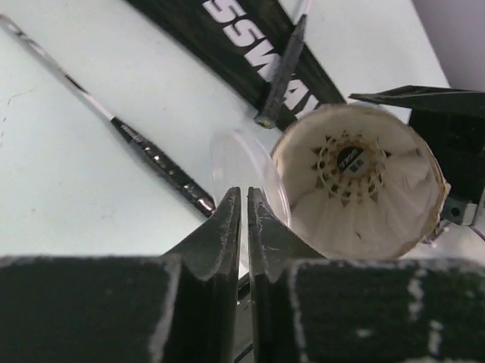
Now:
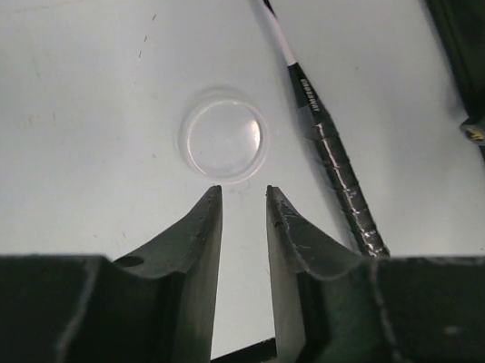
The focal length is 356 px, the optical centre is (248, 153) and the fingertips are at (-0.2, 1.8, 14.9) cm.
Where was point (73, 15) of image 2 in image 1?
out of view
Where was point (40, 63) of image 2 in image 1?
out of view
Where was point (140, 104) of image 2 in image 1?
[11, 177]
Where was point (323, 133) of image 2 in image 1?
[151, 154]
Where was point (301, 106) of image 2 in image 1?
[129, 142]
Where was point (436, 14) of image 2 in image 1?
[206, 60]
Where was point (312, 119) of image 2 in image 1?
[140, 147]
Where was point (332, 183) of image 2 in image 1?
[173, 185]
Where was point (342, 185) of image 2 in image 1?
[180, 184]
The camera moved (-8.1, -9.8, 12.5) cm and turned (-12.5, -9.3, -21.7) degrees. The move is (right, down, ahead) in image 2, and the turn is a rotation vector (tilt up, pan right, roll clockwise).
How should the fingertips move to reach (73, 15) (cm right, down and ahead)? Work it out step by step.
Same point in image 1: out of view, so can't triangulate
Estimated depth ≈ 22.3 cm
Right of the camera = (x − centre x) × depth / focal length = (73 − 248) × 22.3 / 356 = -11.0 cm
Down from the camera = (y − centre y) × depth / focal length = (15 − 153) × 22.3 / 356 = -8.6 cm
From the fingertips = (right, down, depth) − fingertips = (-11.0, -8.6, 22.3) − (-0.2, 1.8, 14.9) = (-10.8, -10.4, 7.4) cm
Between the fingers? no
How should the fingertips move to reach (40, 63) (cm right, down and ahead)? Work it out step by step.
Same point in image 1: out of view, so can't triangulate
Estimated depth ≈ 22.3 cm
Right of the camera ≈ -13.2 cm
Down from the camera ≈ -5.7 cm
From the fingertips = (right, down, depth) − fingertips = (-13.2, -5.7, 22.3) − (-0.2, 1.8, 14.9) = (-13.0, -7.5, 7.4) cm
Between the fingers? no
